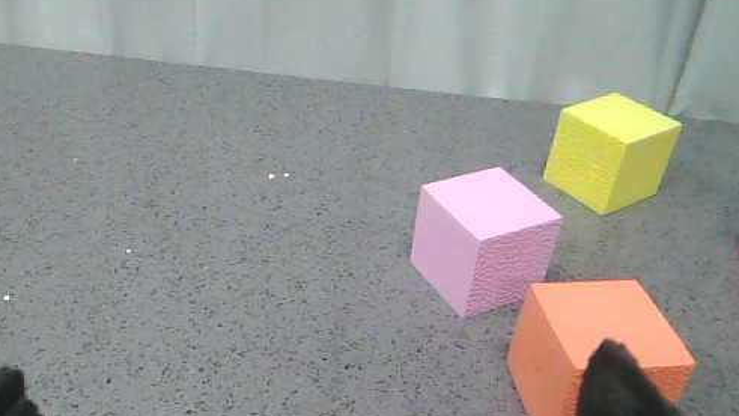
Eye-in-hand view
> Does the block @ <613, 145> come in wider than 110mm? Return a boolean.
False
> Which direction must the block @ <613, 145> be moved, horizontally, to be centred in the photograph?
Left.
